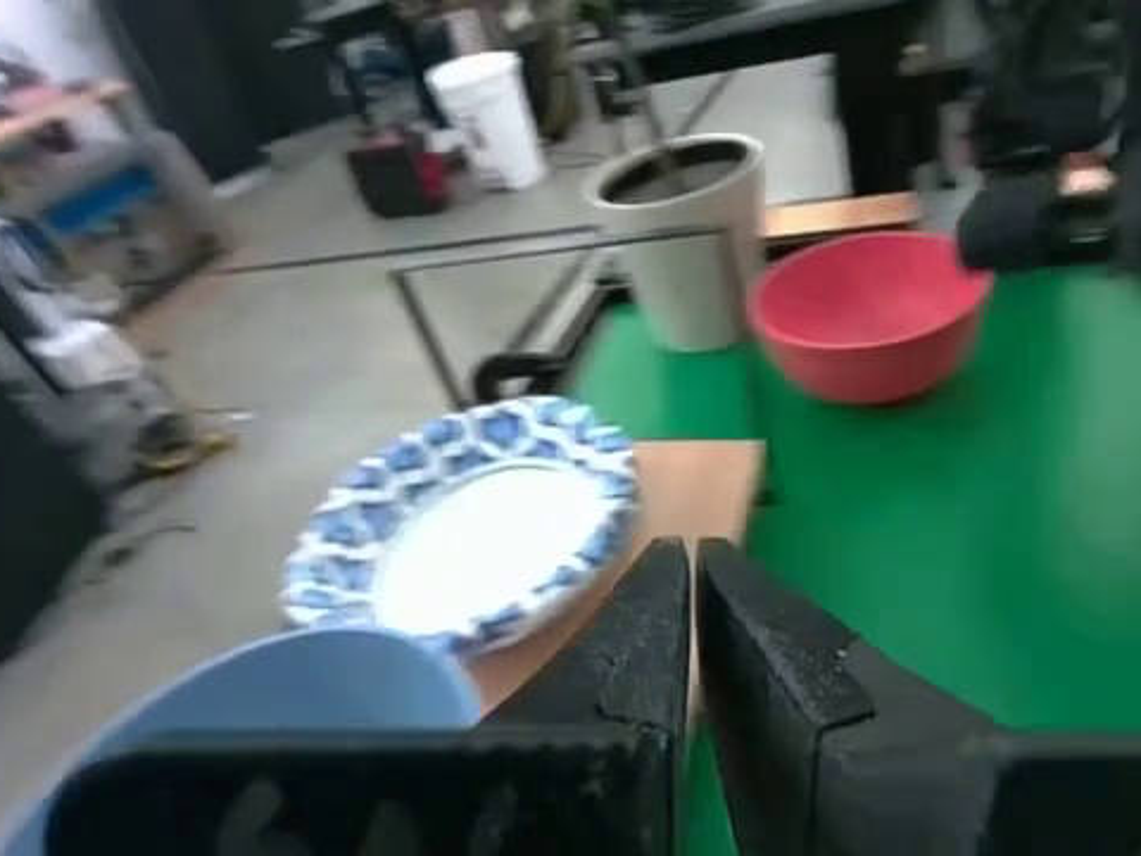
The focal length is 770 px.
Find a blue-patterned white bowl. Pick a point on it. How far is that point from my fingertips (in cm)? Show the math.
Where the fingertips would meet: at (691, 570), depth ≈ 11.0 cm
Blue-patterned white bowl: at (467, 526), depth ≈ 43.7 cm
Ahead = object depth - fingertip depth = 43.7 - 11.0 = 32.7 cm
Right of the fingertips ≈ -9.7 cm
Down from the fingertips ≈ 3.3 cm
Total distance = sqrt(ahead^2 + right^2 + down^2) = sqrt(32.7^2 + (-9.7)^2 + 3.3^2) = 34.3 cm
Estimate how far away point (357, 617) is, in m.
0.378
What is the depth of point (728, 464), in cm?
43.6
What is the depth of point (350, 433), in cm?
239.1
